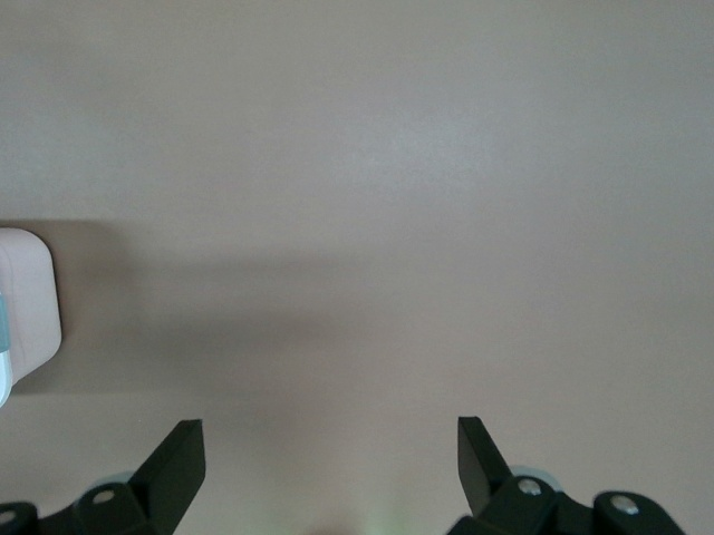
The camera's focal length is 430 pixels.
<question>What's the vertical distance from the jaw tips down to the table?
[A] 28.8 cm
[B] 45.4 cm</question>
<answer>[B] 45.4 cm</answer>
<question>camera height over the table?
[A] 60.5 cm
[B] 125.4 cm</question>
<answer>[A] 60.5 cm</answer>
